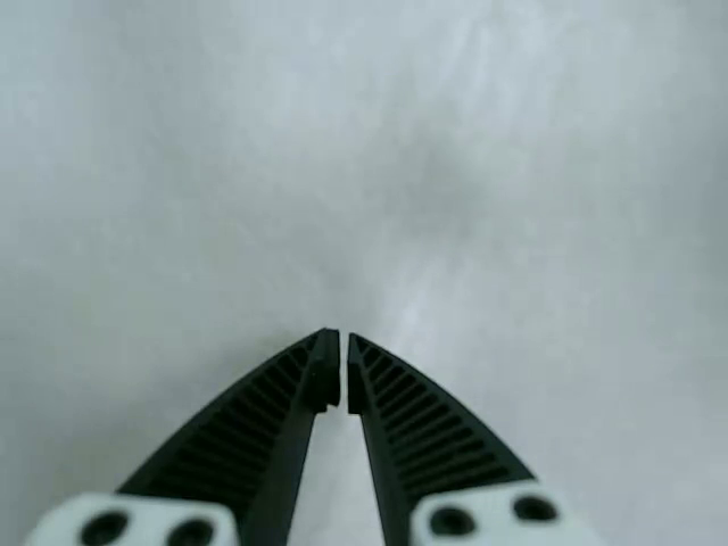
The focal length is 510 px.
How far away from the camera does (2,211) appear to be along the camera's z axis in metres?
0.151

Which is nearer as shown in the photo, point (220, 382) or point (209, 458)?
point (209, 458)

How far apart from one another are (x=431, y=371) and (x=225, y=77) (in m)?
0.099

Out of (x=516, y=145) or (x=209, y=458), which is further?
(x=516, y=145)

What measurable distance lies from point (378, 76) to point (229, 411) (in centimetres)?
9.5

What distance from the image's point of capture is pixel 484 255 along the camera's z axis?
136 millimetres

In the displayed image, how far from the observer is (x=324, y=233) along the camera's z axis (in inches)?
5.55

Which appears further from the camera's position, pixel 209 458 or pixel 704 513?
pixel 704 513

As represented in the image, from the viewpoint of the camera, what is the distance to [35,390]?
5.90 inches

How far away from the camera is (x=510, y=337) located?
5.32 inches

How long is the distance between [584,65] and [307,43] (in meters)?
0.074

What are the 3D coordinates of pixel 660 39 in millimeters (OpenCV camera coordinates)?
(76, -60, 132)

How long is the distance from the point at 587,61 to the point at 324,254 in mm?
85

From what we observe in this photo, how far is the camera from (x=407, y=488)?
0.264 feet

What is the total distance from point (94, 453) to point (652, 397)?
0.502ft

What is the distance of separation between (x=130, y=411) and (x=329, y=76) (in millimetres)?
109

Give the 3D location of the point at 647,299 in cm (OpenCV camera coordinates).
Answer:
(7.2, 0.7, 13.2)

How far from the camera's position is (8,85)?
15.1cm

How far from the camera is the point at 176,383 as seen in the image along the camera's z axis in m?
0.145

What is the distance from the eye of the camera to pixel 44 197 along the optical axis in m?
0.150

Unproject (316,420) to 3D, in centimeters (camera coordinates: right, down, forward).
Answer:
(-1.3, 4.0, 14.0)
